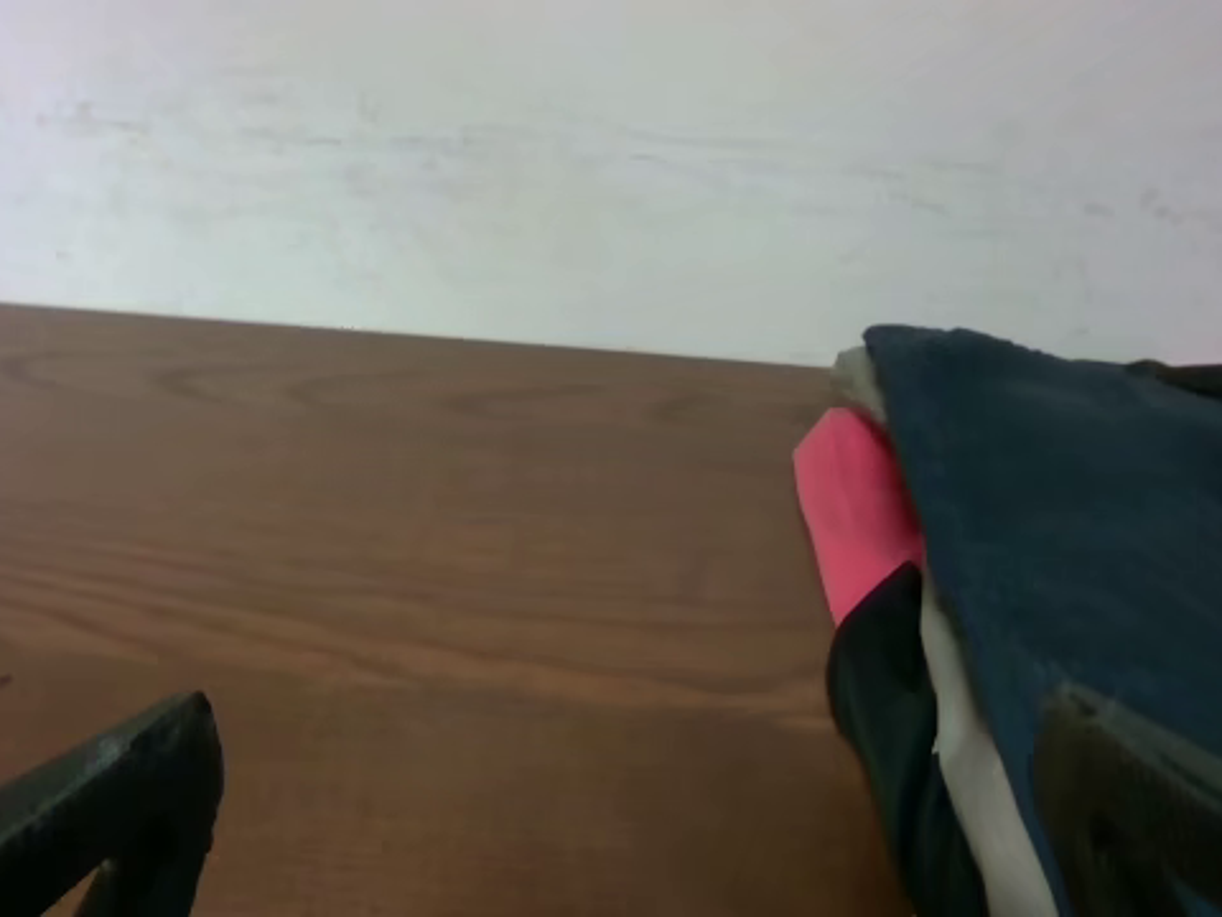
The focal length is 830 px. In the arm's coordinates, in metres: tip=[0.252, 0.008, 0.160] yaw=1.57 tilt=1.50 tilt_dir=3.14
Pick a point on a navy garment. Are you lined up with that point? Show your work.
Navy garment: pixel (1136, 587)
Spot straight below the gripper: below the picture
Error right in the picture ≈ 0.214 m
Error up in the picture ≈ 0.202 m
Picture right, in the arm's axes = (cos(yaw), sin(yaw)) = (cos(1.57), sin(1.57)) = (0.001, 1.000)
Picture up, in the arm's axes = (-sin(yaw), cos(yaw)) = (-1.000, 0.001)
Move = error right · picture right + error up · picture up = 0.214 · (0.001, 1.000) + 0.202 · (-1.000, 0.001) = (-0.202, 0.214) m
Goal = tip + move = (0.252, 0.008) + (-0.202, 0.214) = (0.050, 0.222) m
Distance to move = √((-0.202)² + 0.214²) = 0.294 m
Lined up (within 0.02 m)? 0.294 ≥ 0.02, so no
